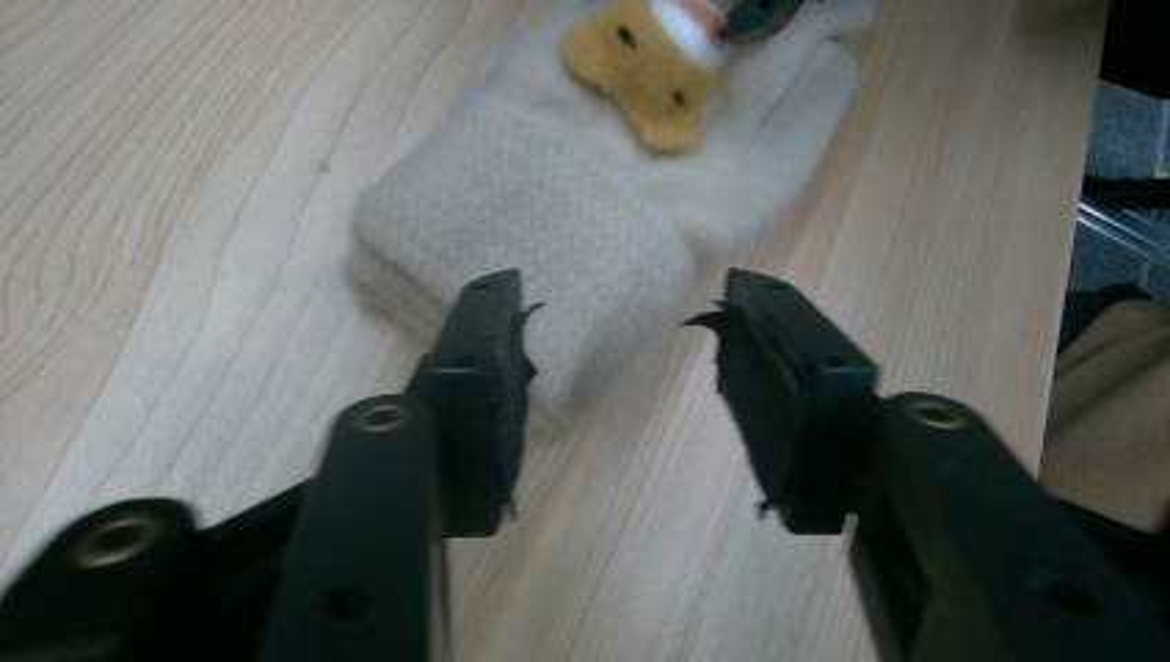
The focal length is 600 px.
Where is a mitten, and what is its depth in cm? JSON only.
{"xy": [594, 208], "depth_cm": 13.5}
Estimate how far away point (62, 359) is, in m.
0.150
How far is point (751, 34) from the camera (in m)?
0.131
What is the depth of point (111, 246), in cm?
16.1
